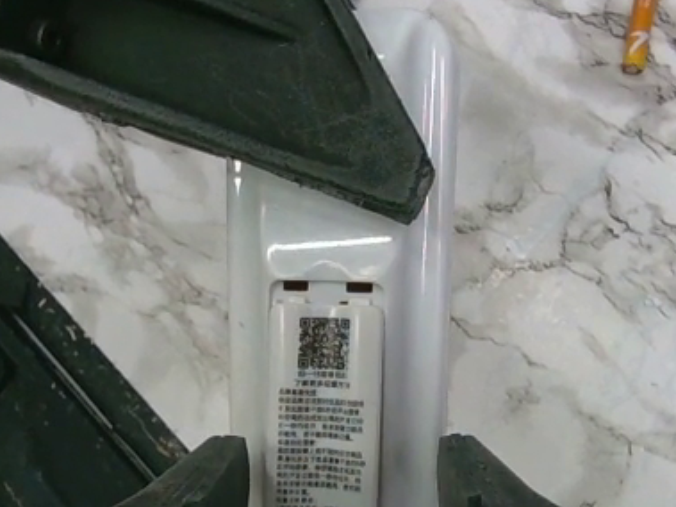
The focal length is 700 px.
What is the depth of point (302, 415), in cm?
14.6
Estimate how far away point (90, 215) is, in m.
0.407
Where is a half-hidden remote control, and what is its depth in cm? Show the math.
Location: (329, 374)
Opposite edges: (231, 308), (446, 316)
Span in the image = √((446 − 231)² + (316 − 308)²) = 215 px
True span ≈ 4.6 cm
Depth = focal length × true span / span in the image = 700 × 4.6 / 215 = 15.0 cm
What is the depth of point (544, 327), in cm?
33.4
